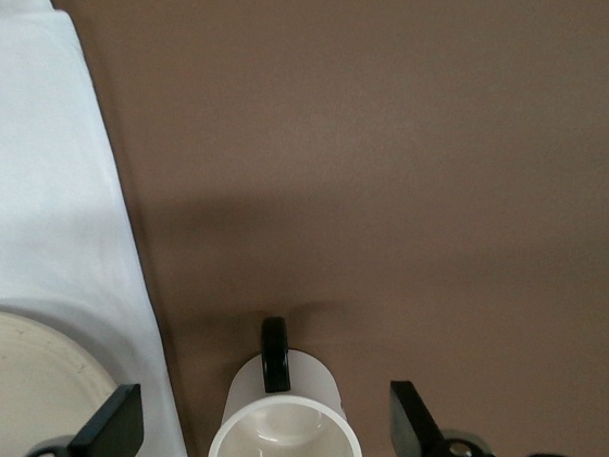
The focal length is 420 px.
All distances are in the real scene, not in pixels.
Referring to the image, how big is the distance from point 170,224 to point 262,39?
148 mm

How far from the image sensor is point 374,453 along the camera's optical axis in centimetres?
34.1

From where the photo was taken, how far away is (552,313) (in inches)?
13.17

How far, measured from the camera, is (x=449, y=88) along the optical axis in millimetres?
309

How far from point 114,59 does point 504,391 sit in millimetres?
390

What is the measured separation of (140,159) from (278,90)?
11.1 centimetres

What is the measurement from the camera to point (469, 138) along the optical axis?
1.032 feet

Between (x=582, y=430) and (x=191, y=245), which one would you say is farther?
(x=582, y=430)

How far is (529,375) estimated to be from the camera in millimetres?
340

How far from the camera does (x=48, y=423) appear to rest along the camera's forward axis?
1.009 feet

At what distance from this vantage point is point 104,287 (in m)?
0.305

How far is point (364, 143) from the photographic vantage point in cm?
31.0

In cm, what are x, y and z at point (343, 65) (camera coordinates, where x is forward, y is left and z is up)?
(30.3, -2.7, 11.6)

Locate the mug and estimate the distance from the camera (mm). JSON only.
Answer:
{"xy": [286, 436], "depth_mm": 333}

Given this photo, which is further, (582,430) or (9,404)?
(582,430)

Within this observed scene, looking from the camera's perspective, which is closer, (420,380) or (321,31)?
(321,31)

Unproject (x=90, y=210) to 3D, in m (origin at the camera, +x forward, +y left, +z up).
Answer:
(0.299, 0.154, 0.013)

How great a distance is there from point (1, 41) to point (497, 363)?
43.6 centimetres
